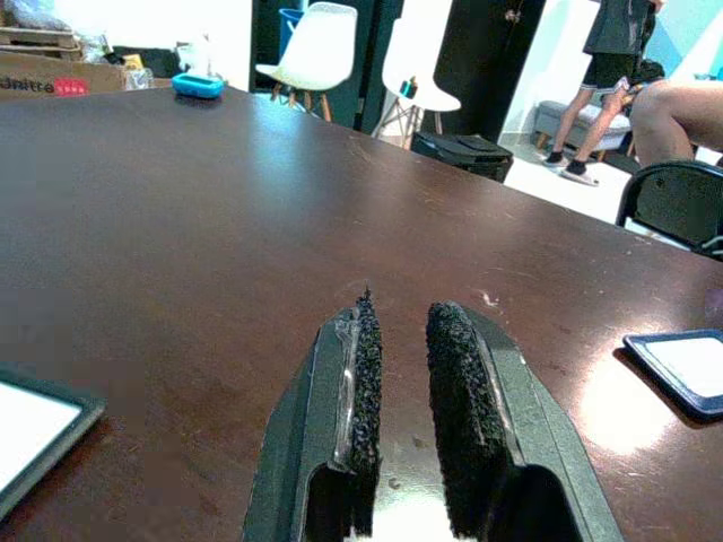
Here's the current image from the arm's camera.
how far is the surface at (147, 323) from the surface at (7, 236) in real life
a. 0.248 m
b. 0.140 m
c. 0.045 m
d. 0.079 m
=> b. 0.140 m
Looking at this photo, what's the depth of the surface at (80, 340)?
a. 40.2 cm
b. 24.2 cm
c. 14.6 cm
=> b. 24.2 cm
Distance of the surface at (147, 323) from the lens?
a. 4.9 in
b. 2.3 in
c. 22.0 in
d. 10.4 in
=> d. 10.4 in
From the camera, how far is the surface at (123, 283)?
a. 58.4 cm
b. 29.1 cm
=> b. 29.1 cm
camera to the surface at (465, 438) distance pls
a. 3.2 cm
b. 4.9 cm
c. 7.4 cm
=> c. 7.4 cm
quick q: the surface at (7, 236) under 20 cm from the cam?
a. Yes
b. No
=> b. No
